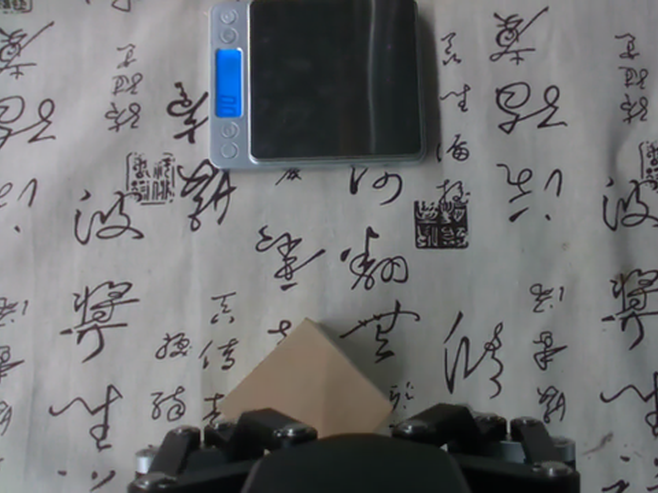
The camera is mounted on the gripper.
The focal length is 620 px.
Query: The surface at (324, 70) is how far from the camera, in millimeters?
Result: 358 millimeters
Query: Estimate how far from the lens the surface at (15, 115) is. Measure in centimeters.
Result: 37.5 centimeters
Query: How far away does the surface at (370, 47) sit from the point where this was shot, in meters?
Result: 0.360 meters
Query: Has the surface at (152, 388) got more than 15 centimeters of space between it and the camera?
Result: Yes
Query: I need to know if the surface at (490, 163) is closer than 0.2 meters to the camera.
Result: No
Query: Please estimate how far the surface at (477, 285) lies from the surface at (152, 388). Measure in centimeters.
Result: 18.8 centimeters
